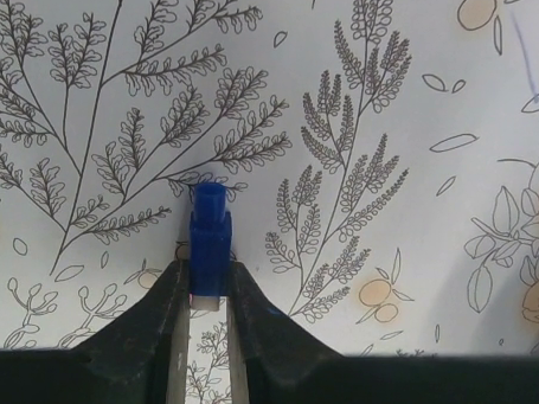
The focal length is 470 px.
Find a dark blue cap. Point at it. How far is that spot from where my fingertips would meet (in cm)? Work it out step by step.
Where the fingertips would meet: pixel (206, 272), depth ≈ 14.9 cm
Dark blue cap: pixel (211, 218), depth ≈ 13.6 cm
Ahead = object depth − fingertip depth = 13.6 − 14.9 = -1.3 cm
Right of the fingertips ≈ 0.1 cm
Down from the fingertips ≈ -1.7 cm
Straight-line distance = √(ahead² + right² + down²) = √((-1.3)² + 0.1² + (-1.7)²) = 2.1 cm
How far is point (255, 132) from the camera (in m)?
0.128
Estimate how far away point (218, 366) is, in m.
0.174
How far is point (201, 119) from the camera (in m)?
0.126
